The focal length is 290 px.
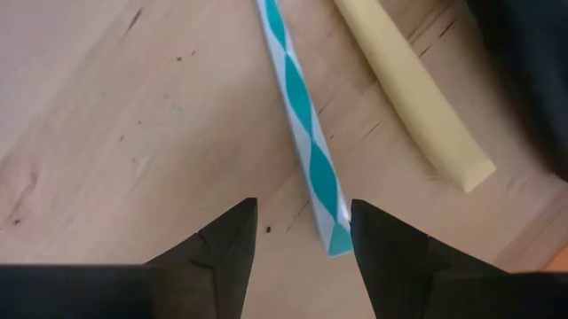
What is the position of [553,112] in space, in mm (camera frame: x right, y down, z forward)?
(112, -21, 117)

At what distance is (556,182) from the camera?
142 mm

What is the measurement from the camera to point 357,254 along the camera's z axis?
9.8cm

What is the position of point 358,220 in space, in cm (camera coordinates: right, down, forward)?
(2.6, 2.0, 9.8)

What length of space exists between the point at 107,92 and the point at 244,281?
0.089 meters

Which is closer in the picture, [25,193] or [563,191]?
[25,193]

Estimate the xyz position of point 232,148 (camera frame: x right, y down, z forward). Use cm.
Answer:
(-2.0, -0.6, 12.1)

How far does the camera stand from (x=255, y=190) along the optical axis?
126mm

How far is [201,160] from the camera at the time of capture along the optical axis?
0.396ft

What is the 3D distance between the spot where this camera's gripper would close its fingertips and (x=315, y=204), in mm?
11

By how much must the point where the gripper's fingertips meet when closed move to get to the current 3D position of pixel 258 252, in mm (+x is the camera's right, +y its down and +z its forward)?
(-21, 22, 21)

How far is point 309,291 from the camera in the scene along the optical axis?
0.449 feet

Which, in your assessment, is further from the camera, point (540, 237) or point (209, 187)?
point (540, 237)

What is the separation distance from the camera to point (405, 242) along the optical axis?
7.1 cm

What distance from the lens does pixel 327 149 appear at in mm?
116

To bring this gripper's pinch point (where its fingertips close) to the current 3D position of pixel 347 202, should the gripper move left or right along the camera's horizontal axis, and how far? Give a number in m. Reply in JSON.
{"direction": "right", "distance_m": 0.019}

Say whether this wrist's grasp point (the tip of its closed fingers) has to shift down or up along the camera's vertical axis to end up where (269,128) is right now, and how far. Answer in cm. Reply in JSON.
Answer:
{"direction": "up", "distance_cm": 3.3}

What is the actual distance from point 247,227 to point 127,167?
0.215 ft

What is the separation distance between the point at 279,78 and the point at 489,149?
105 mm

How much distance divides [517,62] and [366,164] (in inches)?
2.76

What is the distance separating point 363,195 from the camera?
0.131 metres

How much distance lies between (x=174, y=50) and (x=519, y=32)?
0.431ft

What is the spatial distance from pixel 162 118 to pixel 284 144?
0.051 metres

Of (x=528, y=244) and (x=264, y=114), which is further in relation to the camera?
(x=528, y=244)

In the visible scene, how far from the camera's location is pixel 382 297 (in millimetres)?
80
